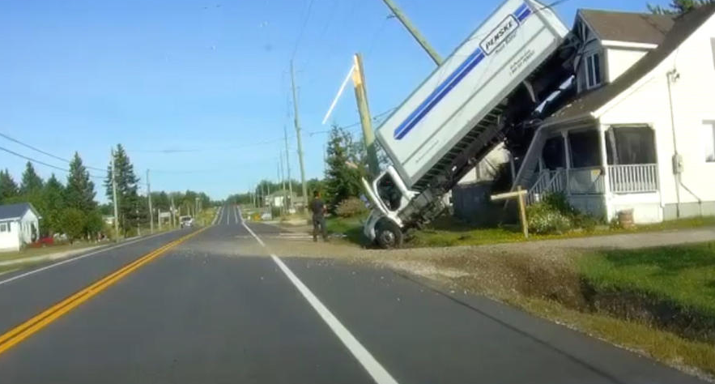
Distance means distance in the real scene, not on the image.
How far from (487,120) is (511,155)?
221 inches

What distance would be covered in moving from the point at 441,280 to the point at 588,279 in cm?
293

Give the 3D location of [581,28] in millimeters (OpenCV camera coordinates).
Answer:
(8209, -5970, 29537)

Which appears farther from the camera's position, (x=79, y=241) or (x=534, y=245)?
(x=79, y=241)

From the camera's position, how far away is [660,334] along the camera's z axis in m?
10.2

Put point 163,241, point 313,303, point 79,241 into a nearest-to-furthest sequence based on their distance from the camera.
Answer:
1. point 313,303
2. point 163,241
3. point 79,241

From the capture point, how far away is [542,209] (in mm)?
25338

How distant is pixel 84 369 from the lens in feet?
28.7

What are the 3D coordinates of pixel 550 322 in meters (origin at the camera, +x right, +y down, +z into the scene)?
(2.58, 1.74, 10.79)

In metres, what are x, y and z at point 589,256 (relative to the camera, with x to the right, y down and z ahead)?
(5.15, 1.43, 17.87)

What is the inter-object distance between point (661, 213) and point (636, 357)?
18.7 metres

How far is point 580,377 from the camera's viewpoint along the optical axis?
7459mm

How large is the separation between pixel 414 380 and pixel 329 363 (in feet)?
3.99

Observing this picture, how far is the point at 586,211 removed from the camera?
26194 millimetres

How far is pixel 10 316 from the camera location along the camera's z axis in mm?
13822

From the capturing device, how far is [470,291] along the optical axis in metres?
14.6

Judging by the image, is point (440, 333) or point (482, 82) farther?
point (482, 82)

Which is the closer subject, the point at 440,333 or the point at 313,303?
the point at 440,333

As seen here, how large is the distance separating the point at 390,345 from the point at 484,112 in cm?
1705

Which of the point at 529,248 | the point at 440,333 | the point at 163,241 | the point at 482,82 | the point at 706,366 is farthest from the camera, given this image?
the point at 163,241

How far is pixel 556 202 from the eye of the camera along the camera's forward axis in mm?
25833

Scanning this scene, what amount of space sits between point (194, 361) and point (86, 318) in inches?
178

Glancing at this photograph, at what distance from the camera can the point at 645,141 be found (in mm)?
26979
